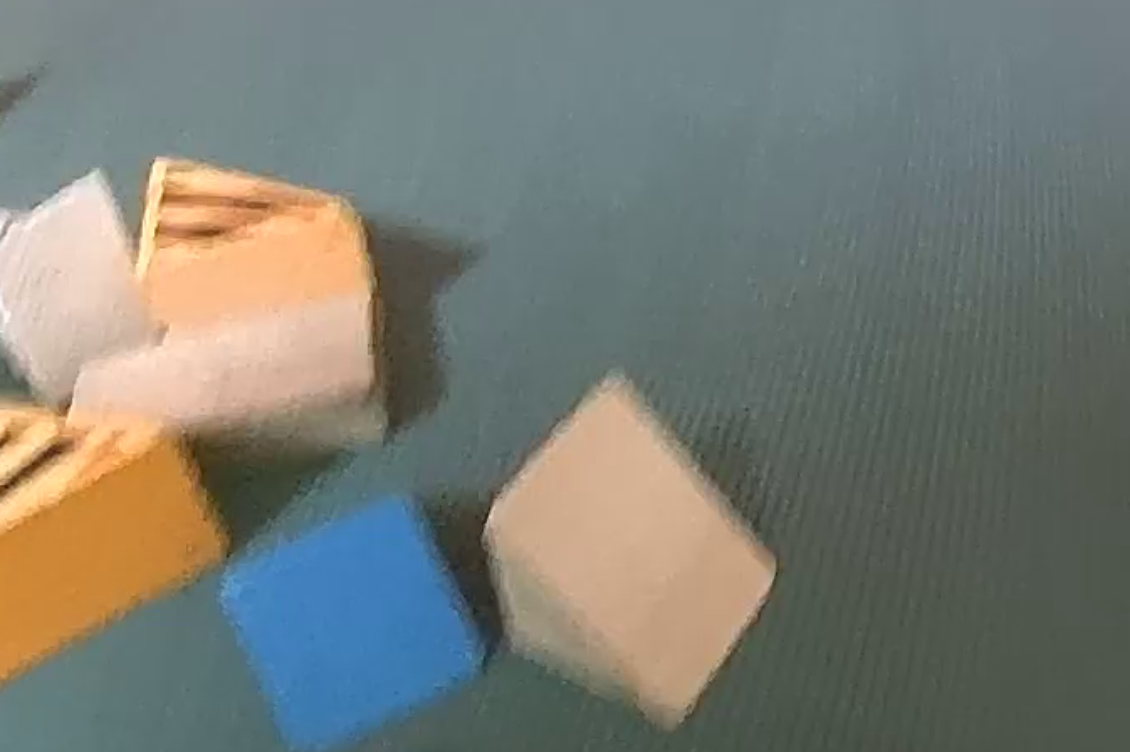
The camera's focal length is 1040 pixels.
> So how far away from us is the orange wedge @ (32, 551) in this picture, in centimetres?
approximately 13.8cm
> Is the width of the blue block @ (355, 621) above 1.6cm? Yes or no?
yes
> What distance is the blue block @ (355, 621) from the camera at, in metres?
approximately 0.138m
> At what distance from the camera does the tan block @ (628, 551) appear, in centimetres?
approximately 13.6cm
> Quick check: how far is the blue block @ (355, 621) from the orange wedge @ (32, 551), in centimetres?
approximately 5.3cm
